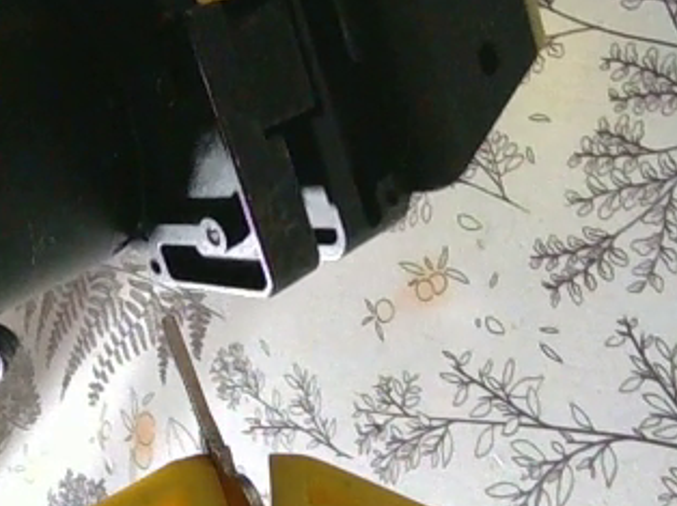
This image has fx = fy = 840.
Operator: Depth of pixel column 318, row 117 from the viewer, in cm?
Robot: 12.4 cm
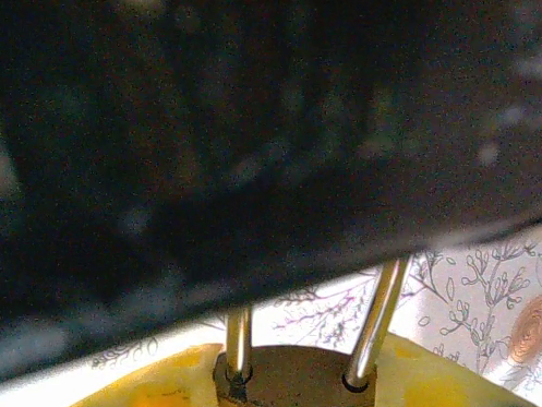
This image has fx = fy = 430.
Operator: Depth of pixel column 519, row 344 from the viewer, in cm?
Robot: 21.1 cm
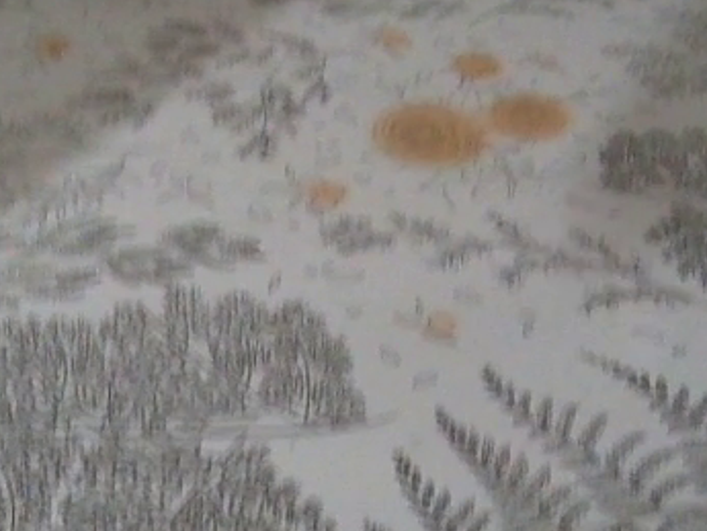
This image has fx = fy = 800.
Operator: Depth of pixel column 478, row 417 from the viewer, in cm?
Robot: 20.5 cm
